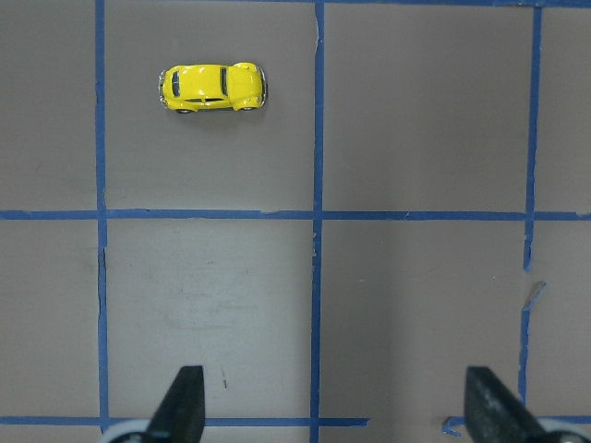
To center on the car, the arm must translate left.
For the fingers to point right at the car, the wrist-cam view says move up.
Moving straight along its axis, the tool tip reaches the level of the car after 30 centimeters.
